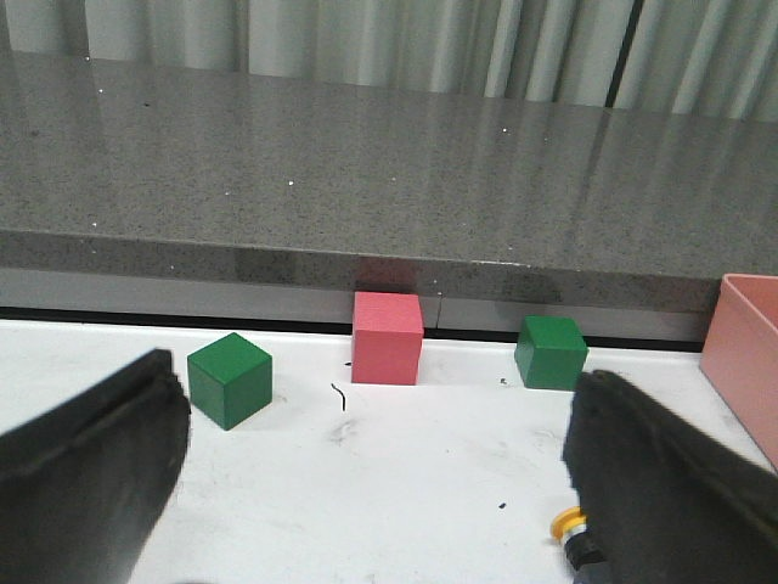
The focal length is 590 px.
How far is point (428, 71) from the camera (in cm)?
109.4
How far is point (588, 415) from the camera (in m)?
0.101
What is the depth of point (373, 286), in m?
0.569
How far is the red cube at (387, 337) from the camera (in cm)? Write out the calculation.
True span ≈ 8.1 cm
Edges: (386, 383), (388, 293)
Span in the image = sqrt((388 - 386)^2 + (383 - 293)^2) = 90 px
Depth = focal length * true span / span in the image = 590 * 8.1 / 90 = 53.1 cm
